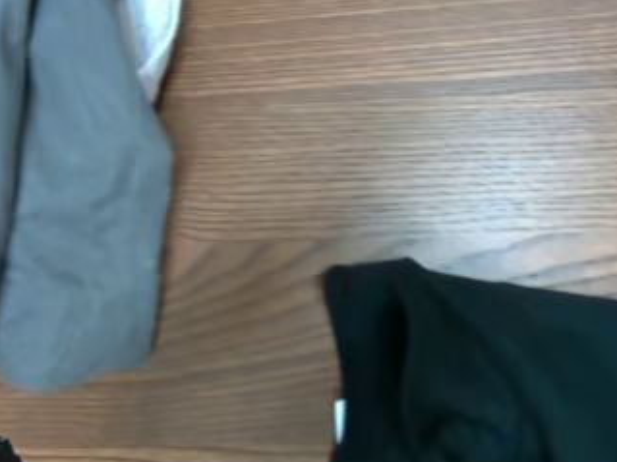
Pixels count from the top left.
(1) distance camera point (546,261)
(in centimetres) Just the number.
Solution: 35.7
(2) What's the depth to point (550,461), in centimetres? Just the number.
Solution: 32.9
(3) Less than 60 centimetres from the camera: is that where point (238,250) is? (yes/no)
Solution: yes
